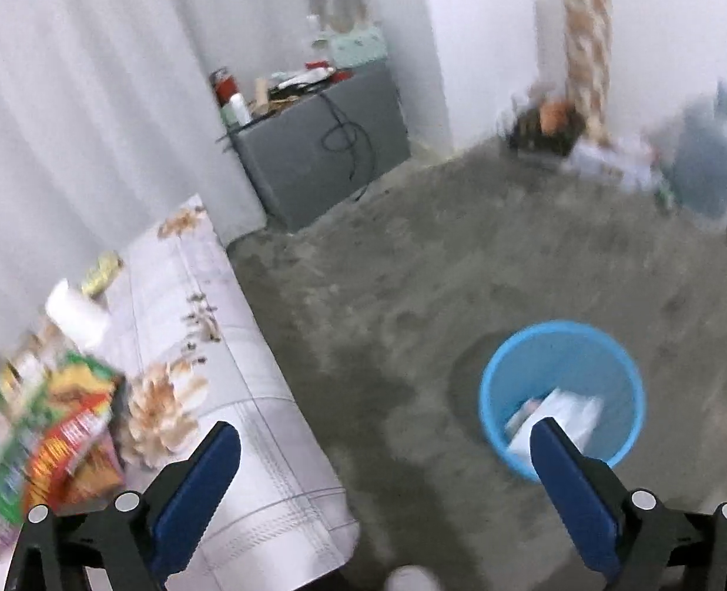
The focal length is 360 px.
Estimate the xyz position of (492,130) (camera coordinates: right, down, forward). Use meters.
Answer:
(0.498, -0.665, 1.270)

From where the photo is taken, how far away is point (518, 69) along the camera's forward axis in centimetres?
115.0

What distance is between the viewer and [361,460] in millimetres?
629

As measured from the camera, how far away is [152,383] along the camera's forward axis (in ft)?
0.797

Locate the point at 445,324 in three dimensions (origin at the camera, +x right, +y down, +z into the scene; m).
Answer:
(0.181, 0.064, 0.782)

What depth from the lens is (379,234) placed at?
3.461 feet

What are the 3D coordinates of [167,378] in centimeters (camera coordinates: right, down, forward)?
(-15.3, 6.1, 24.5)

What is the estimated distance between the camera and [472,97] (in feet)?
3.736

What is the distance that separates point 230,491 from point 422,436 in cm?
51.0

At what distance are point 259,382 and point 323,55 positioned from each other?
1175 millimetres

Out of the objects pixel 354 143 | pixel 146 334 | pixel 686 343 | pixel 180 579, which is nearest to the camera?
pixel 180 579

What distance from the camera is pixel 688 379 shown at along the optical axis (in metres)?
0.511

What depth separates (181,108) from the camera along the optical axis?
2.898ft

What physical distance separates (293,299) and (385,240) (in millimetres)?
307

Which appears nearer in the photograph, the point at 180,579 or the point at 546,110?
the point at 180,579

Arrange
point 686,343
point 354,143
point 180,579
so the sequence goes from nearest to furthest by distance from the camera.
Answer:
point 180,579 → point 686,343 → point 354,143

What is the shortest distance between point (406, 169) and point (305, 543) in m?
1.279

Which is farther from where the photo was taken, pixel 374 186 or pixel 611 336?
pixel 374 186

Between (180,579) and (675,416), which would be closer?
(180,579)

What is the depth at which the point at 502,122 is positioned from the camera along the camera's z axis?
1.261 metres

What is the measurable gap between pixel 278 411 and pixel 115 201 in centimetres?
103.9

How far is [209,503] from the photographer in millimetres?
76

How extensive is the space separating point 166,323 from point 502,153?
1283 mm
